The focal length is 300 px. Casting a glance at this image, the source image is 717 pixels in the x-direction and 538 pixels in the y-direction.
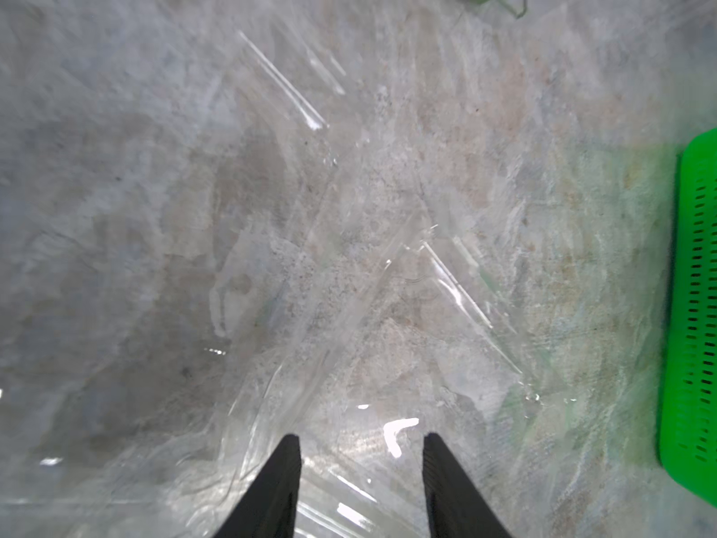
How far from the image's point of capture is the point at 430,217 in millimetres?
165

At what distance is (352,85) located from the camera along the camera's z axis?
14.6 cm

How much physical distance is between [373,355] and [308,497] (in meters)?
0.07

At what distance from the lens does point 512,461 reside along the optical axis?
0.19 m

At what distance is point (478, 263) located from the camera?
18.0cm

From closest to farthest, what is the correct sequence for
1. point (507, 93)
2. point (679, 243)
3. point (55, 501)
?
point (55, 501) → point (507, 93) → point (679, 243)

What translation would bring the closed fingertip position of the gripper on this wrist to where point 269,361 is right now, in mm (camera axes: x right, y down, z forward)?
(-40, -15, 35)

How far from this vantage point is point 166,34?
115mm

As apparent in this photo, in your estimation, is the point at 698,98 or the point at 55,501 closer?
the point at 55,501

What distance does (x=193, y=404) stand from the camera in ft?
0.39

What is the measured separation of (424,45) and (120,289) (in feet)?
0.59

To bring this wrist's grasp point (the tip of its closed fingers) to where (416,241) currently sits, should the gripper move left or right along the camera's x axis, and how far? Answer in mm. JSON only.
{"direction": "right", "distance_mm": 30}

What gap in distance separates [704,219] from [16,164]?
0.44 m

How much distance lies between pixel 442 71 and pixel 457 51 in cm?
1.7

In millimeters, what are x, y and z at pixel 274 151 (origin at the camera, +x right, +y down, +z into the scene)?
(-36, -47, 131)

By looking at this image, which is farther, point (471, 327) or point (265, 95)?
point (471, 327)

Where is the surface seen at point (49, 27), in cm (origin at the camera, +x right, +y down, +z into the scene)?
(-10.1, -7.4, 10.1)

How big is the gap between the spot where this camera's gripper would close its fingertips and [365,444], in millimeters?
62

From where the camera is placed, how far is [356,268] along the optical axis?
5.78 inches

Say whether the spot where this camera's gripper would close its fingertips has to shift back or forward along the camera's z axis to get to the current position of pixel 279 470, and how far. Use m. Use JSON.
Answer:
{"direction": "back", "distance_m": 0.019}

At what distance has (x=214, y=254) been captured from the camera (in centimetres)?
12.1

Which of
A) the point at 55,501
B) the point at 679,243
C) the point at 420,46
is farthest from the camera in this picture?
the point at 679,243

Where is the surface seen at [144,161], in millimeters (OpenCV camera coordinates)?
(-78, -37, 112)

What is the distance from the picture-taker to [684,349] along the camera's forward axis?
0.26 metres

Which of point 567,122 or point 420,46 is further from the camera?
point 567,122

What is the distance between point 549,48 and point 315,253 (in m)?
0.22

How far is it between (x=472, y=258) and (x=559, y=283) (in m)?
0.09
